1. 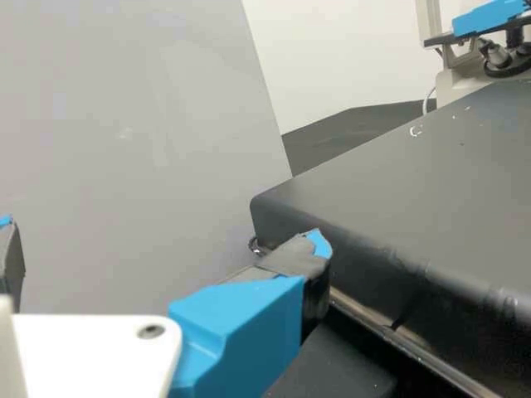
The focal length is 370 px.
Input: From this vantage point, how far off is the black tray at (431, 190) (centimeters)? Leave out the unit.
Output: 22.1
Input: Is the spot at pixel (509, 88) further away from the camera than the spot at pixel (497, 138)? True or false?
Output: true
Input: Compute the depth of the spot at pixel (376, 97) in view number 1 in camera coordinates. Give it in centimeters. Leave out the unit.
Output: 92.3
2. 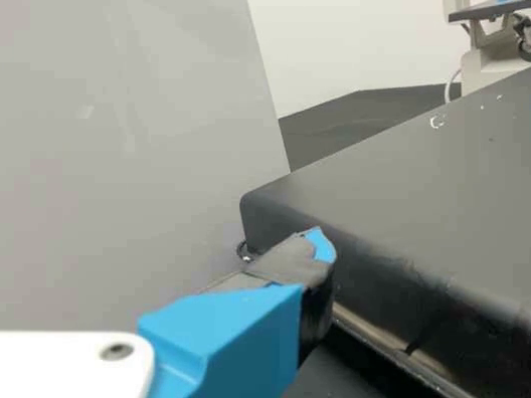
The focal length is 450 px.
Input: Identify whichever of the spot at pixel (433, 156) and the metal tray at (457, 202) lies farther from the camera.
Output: spot at pixel (433, 156)
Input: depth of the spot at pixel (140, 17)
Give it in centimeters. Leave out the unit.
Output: 26.5
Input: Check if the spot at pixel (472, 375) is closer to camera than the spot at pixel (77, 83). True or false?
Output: true
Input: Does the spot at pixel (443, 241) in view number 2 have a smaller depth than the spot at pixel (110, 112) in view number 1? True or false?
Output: true
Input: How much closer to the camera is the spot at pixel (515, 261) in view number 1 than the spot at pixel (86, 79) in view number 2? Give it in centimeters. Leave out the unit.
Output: 10.4
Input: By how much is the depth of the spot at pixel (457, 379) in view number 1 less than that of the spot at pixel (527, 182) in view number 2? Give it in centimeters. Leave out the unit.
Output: 7.2
